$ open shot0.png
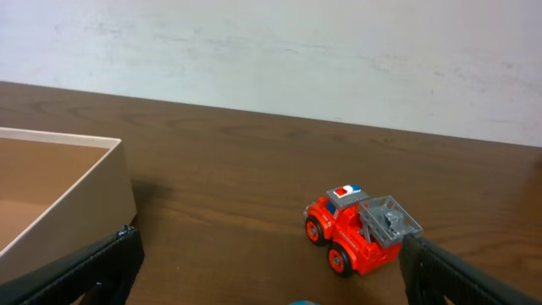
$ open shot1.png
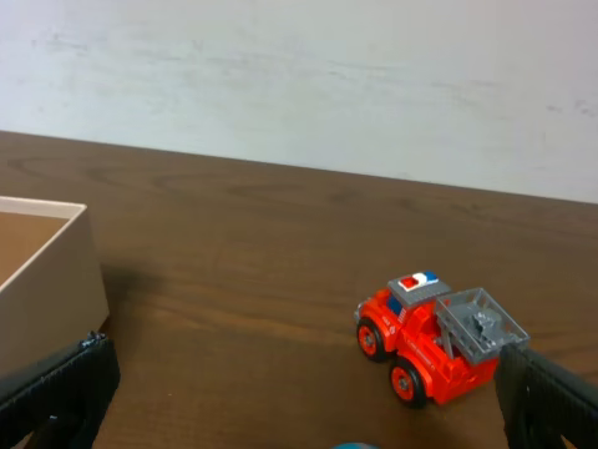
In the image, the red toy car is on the right.
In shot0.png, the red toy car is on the right.
